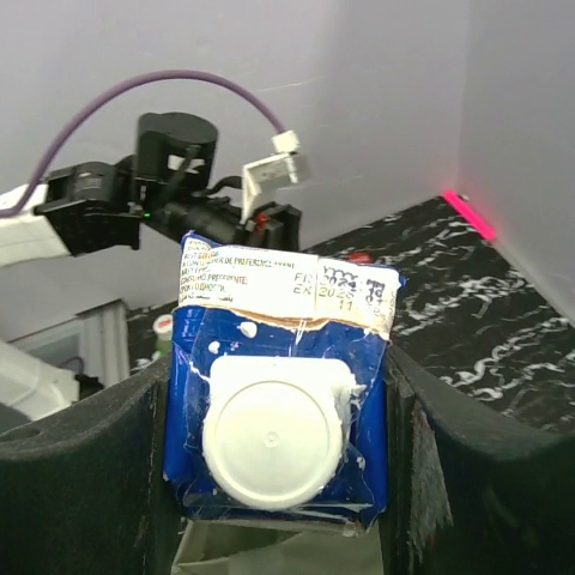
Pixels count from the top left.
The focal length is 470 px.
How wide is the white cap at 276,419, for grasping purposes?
about 2.9 cm
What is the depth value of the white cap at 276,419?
about 9.7 cm
